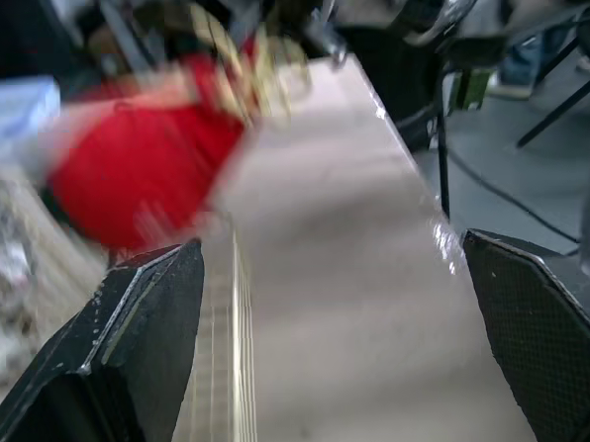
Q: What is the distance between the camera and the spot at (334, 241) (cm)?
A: Depth: 38.9 cm.
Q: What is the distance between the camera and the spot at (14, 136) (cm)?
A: Depth: 47.4 cm.
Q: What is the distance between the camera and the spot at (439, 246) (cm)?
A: Depth: 37.4 cm.
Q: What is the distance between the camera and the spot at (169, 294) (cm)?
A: Depth: 7.5 cm.
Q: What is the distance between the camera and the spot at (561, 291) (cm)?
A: Depth: 6.6 cm.
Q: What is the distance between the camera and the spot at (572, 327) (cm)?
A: Depth: 6.3 cm.
